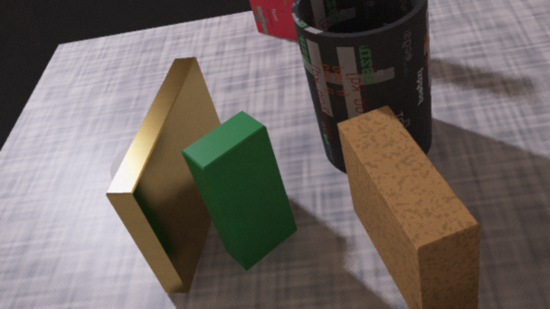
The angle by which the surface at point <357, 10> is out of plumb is 0°.
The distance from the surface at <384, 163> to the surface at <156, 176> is 4.6 in.
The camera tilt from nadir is 48°.
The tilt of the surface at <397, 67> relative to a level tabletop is 90°.
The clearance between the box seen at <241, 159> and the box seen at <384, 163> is 1.4 in.
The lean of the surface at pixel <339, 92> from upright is 1°.
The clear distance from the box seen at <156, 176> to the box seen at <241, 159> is 0.6 in.
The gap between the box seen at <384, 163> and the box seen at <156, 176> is 3.6 in.
